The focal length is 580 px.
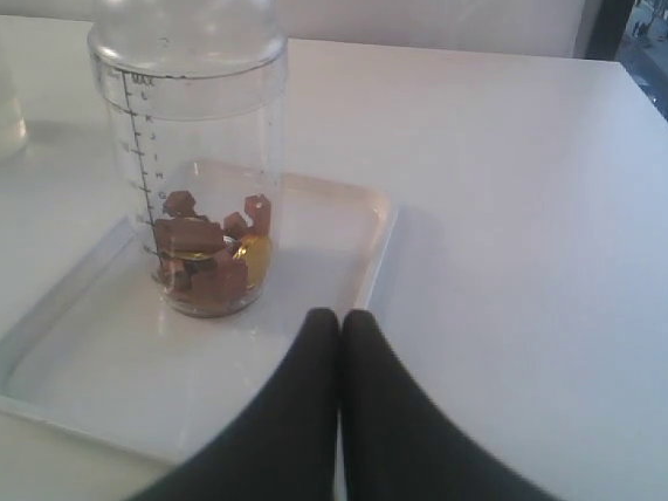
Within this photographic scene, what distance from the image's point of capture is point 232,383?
11.70 inches

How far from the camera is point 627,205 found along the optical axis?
44.6cm

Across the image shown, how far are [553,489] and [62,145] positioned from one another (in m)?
0.434

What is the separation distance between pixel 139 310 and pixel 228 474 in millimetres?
287

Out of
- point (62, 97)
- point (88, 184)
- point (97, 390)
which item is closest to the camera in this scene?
point (97, 390)

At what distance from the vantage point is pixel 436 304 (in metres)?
0.349

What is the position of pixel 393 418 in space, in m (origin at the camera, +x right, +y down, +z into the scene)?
(0.008, 0.023, 0.080)

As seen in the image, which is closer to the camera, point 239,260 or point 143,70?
point 143,70

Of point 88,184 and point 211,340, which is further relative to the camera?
point 88,184

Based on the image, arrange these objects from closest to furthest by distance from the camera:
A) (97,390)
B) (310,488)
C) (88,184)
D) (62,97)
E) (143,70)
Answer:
(310,488), (143,70), (97,390), (88,184), (62,97)

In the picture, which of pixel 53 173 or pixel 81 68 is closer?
pixel 53 173

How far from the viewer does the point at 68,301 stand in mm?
336

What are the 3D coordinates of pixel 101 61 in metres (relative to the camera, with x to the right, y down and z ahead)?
(-0.097, -0.078, 0.236)

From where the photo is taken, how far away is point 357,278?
0.365 meters

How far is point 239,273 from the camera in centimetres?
31.0

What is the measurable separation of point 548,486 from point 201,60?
23.5 centimetres

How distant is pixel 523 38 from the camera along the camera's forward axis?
0.690m

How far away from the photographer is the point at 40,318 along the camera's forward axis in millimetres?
321

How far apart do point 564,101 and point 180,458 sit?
0.525 m

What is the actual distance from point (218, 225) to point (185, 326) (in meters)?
0.073

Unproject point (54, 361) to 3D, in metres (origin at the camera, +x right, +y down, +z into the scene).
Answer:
(-0.144, 0.057, 0.304)

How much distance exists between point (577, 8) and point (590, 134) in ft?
0.715

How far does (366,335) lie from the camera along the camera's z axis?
0.350ft
